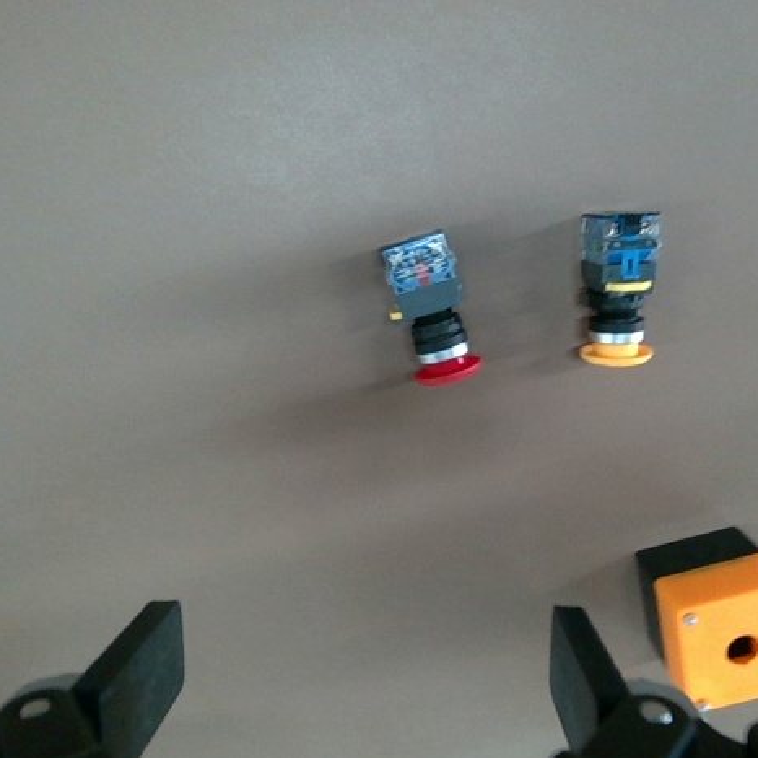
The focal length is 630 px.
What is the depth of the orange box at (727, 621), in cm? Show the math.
Real span: about 10.2 cm
Endpoints: (709, 532), (744, 702)
Span in pixels = sqrt((744 - 709)^2 + (702 - 532)^2) = 174 px
Depth = focal length * real span / span in pixels = 630 * 10.2 / 174 = 36.9 cm
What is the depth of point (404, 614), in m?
0.420
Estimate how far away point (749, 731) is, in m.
0.099
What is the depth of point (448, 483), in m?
0.391
